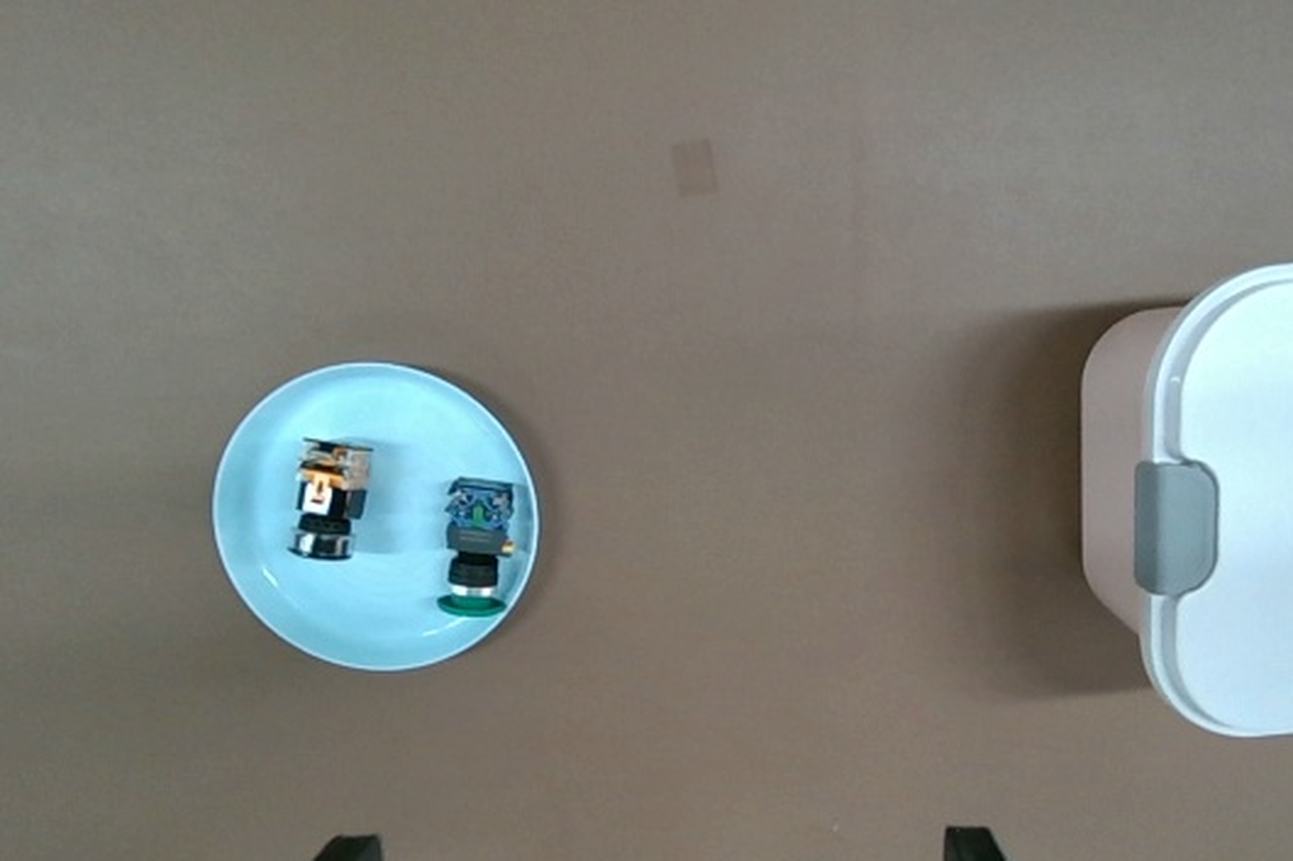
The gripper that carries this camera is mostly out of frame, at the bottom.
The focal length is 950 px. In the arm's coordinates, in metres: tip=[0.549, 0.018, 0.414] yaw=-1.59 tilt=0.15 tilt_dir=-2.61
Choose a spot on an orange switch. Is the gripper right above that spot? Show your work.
Orange switch: pixel (323, 498)
Spot straight below the gripper: (657, 448)
Gap right in the picture ≈ -0.189 m
Gap up in the picture ≈ -0.016 m
Picture right, in the arm's axes = (cos(yaw), sin(yaw)) = (cos(-1.59), sin(-1.59)) = (-0.019, -1.000)
Picture up, in the arm's axes = (-sin(yaw), cos(yaw)) = (1.000, -0.019)
Move = gap right × picture right + gap up × picture up = -0.189 × (-0.019, -1.000) + (-0.016) × (1.000, -0.019) = (-0.012, 0.189) m
New position = tip + move = (0.549, 0.018) + (-0.012, 0.189) = (0.537, 0.207) m
Distance to move = √((-0.012)² + 0.189²) = 0.189 m
Lined up (within 0.02 m)? 0.189 ≥ 0.02, so no
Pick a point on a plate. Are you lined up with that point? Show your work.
Plate: pixel (398, 418)
Spot straight below the gripper: (657, 448)
Gap right in the picture ≈ -0.151 m
Gap up in the picture ≈ 0.024 m
Picture right, in the arm's axes = (cos(yaw), sin(yaw)) = (cos(-1.59), sin(-1.59)) = (-0.019, -1.000)
Picture up, in the arm's axes = (-sin(yaw), cos(yaw)) = (1.000, -0.019)
Move = gap right × picture right + gap up × picture up = -0.151 × (-0.019, -1.000) + 0.024 × (1.000, -0.019) = (0.027, 0.151) m
New position = tip + move = (0.549, 0.018) + (0.027, 0.151) = (0.576, 0.169) m
Distance to move = √(0.027² + 0.151²) = 0.153 m
Lined up (within 0.02 m)? 0.153 ≥ 0.02, so no
